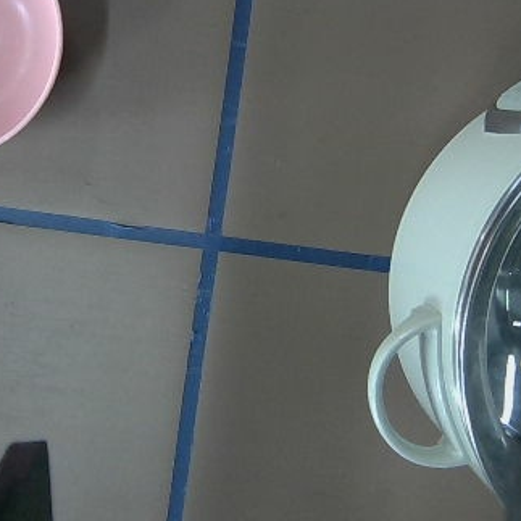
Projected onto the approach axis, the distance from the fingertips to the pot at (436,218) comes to 0.221 m.
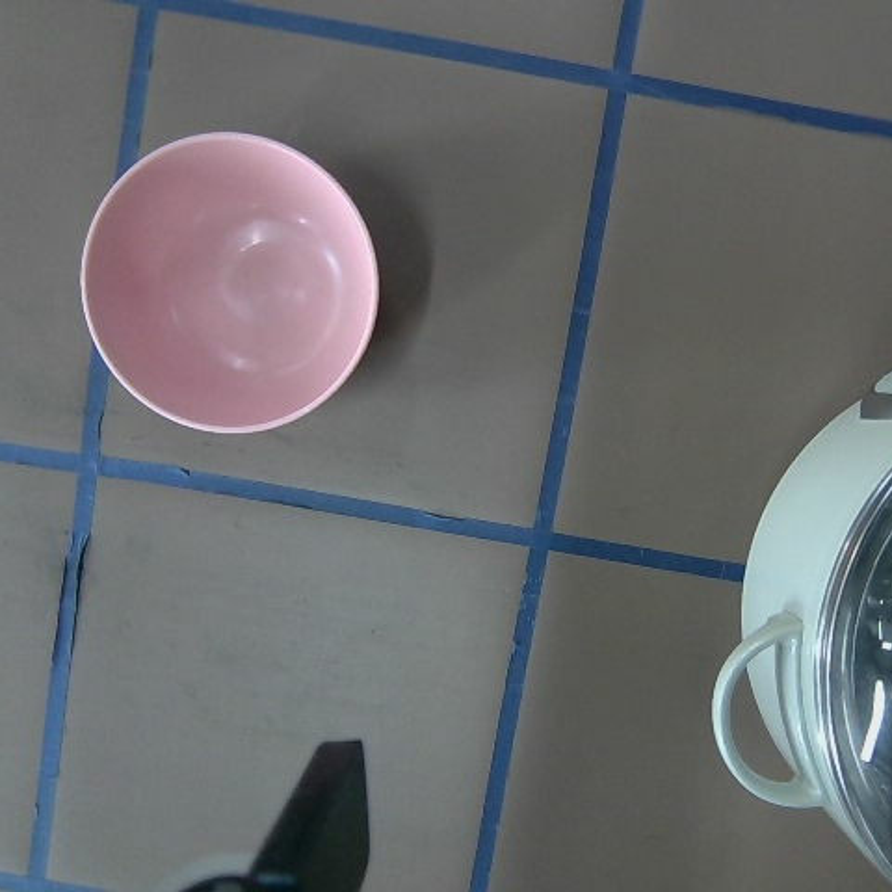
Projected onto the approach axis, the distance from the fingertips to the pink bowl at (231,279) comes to 0.287 m.
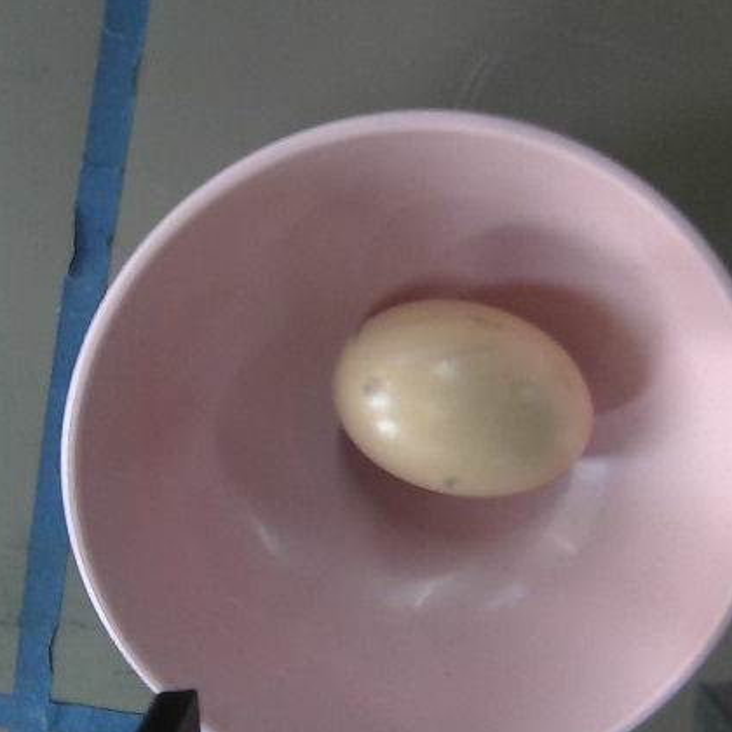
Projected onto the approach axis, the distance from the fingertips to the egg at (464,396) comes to 0.011 m.
